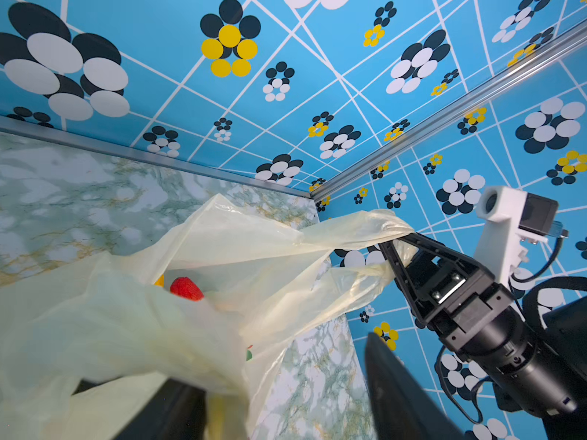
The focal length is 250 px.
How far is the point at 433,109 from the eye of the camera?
0.66 m

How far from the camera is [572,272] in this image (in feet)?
1.73

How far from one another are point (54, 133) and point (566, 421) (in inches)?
28.38

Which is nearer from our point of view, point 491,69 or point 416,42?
point 416,42

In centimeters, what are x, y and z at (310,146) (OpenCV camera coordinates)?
(4.8, -19.1, 67.1)

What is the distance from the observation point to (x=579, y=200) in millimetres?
521

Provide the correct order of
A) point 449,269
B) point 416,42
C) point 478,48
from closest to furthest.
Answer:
point 449,269 < point 416,42 < point 478,48

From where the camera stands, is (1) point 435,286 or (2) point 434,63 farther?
(2) point 434,63

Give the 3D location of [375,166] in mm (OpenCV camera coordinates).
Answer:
(269, -166, 804)

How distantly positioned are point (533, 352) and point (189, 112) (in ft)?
1.83

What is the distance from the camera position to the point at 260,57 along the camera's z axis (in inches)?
15.73

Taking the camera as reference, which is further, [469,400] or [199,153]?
[469,400]

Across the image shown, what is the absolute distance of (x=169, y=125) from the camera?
474 millimetres

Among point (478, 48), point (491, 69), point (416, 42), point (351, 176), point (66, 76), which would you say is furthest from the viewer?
point (351, 176)

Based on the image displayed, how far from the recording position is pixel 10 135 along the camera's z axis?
347mm

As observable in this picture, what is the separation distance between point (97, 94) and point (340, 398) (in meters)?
0.80

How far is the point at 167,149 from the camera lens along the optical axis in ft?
1.74

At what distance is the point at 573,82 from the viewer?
0.53m

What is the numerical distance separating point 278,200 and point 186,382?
690 mm

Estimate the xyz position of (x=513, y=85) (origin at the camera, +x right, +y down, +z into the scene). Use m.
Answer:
(0.536, -0.307, 0.592)

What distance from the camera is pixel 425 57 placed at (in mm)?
491

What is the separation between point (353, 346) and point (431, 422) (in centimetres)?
78.7

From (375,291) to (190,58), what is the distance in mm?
413
